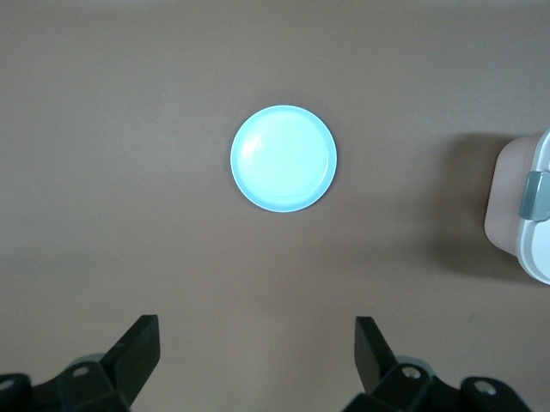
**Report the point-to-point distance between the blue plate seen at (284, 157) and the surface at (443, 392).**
~51.3 cm

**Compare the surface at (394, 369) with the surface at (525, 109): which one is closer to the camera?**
the surface at (394, 369)

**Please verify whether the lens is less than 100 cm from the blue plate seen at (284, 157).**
yes

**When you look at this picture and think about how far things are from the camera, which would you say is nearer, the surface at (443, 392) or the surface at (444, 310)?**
the surface at (443, 392)

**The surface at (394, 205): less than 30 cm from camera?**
no

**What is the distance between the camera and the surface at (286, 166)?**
~59.4 cm

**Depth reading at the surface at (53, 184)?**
~62.9 cm

